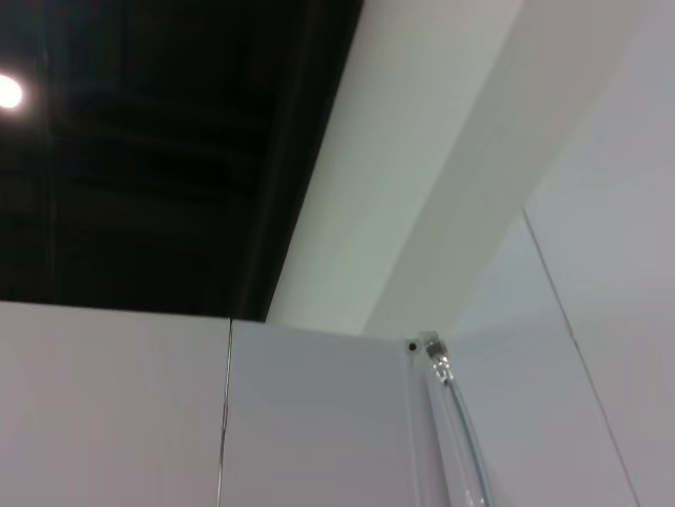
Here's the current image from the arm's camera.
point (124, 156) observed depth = 10.8 feet
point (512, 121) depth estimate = 4.4 feet
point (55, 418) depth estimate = 3.0 feet
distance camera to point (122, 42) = 9.5 feet
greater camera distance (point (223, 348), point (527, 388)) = Point (223, 348)
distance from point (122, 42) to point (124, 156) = 2.0 feet
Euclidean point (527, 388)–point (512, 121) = 2.3 feet
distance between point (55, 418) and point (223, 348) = 0.9 feet
